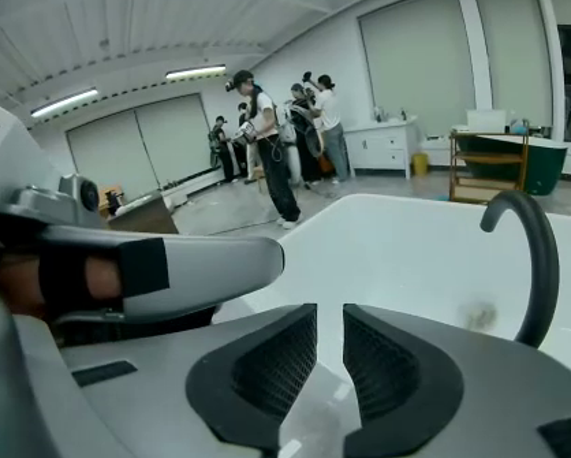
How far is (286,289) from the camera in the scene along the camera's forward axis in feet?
2.376

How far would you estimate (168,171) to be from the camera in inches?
179.83

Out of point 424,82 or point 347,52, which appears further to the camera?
point 347,52

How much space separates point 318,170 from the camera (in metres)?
3.166

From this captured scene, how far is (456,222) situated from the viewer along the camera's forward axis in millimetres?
587

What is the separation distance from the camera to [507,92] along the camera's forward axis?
1183 millimetres

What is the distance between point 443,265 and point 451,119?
2.525m

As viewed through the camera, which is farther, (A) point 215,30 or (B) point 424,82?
(A) point 215,30

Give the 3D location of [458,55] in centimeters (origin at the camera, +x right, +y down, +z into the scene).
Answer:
(200.3, -210.9, 141.3)

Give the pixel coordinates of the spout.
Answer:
[537, 249]

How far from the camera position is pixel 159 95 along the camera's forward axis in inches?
151.30

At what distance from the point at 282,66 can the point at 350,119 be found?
2004mm

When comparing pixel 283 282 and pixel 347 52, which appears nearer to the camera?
pixel 283 282

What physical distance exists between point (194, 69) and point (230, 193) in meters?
2.451

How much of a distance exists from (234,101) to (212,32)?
2101 mm

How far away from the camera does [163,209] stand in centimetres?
157.6

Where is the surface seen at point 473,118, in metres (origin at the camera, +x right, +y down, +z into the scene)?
(1.472, -0.873, 1.072)

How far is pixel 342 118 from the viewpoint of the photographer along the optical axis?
123.94 inches
